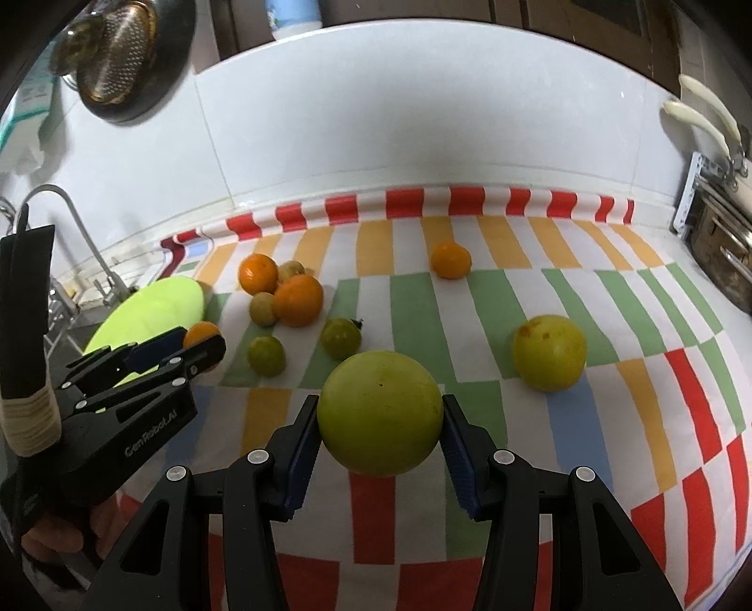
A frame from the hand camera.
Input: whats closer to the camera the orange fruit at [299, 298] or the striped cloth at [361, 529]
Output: striped cloth
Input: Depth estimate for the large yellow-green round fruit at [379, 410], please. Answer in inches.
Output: 3.5
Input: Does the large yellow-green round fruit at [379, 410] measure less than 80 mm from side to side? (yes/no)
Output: Yes
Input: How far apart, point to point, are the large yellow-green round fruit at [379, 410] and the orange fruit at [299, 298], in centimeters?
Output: 14.7
